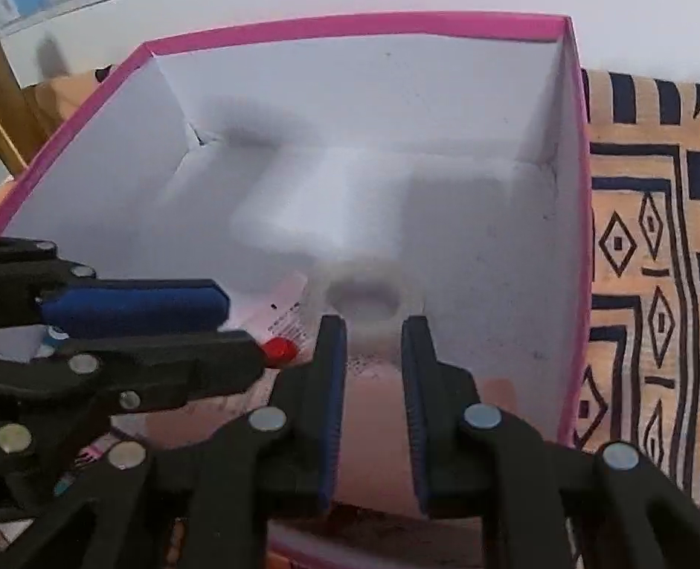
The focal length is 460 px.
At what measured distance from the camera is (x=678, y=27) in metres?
0.19

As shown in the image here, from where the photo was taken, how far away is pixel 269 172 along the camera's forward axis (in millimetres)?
321

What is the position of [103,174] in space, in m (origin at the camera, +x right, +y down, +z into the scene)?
(-0.173, -0.071, 0.280)

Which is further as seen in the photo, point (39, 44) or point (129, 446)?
point (39, 44)

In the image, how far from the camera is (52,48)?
1.486 ft

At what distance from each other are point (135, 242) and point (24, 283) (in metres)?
0.21

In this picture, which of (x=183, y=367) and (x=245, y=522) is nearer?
(x=245, y=522)

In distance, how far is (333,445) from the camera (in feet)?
0.27

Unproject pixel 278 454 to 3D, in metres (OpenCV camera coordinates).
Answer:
(-0.013, 0.031, 0.079)

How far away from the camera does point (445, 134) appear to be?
27.1cm

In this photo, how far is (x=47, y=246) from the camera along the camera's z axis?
0.14 m

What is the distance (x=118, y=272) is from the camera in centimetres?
30.6

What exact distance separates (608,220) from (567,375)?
17.4cm

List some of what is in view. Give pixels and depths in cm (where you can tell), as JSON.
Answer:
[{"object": "pink-rimmed white box", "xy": [569, 195]}, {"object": "white tape roll", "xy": [368, 303], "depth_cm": 24.2}, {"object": "large pink packet", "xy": [377, 423]}, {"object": "red cap", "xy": [279, 352], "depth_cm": 21.2}]

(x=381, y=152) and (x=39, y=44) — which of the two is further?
(x=39, y=44)

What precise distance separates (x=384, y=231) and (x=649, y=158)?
172mm

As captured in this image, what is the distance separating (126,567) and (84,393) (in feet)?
0.14

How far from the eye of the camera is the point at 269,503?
7.3cm
